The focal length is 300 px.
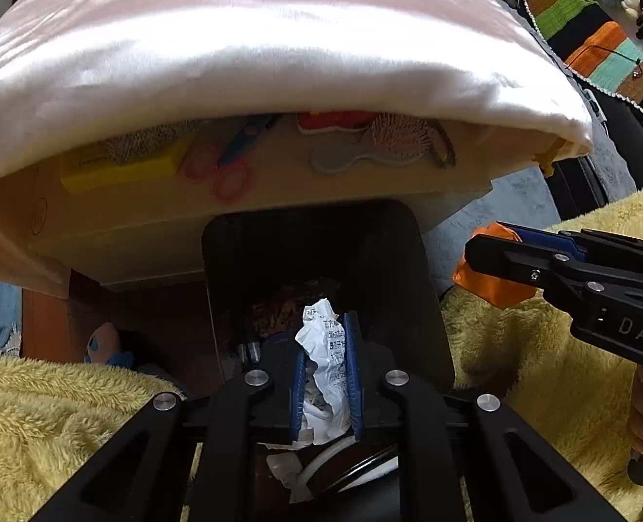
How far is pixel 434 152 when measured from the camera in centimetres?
29.4

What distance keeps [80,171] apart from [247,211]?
15.7 cm

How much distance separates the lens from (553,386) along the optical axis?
18.5cm

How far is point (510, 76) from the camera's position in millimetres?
130

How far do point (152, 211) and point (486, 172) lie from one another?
1.199 feet

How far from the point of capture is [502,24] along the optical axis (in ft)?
0.558

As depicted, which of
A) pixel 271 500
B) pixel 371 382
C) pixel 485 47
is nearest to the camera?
pixel 371 382

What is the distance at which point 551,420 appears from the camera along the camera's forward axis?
16.9cm

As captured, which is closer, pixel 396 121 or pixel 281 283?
pixel 396 121

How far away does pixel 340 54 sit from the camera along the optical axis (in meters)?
0.099

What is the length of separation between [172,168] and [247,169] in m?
0.065

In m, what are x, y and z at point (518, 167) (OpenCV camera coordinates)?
(0.225, -0.105, 0.276)

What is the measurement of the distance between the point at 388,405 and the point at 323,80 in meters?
0.116

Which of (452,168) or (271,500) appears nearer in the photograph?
(452,168)

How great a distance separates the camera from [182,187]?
8.90 inches

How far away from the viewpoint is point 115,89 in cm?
7.8

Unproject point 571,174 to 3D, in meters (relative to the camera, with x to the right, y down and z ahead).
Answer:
(0.732, -0.244, 0.618)

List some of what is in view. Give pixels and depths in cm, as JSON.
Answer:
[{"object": "black bin", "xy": [404, 235], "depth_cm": 27.9}, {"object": "crumpled white printed paper", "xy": [324, 360], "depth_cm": 10.0}, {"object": "yellow box", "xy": [123, 172], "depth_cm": 19.9}, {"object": "pink-white cloth", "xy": [249, 55], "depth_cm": 8.9}, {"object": "hairbrush", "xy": [389, 138], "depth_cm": 27.3}, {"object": "orange paper", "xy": [496, 287], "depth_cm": 13.8}]
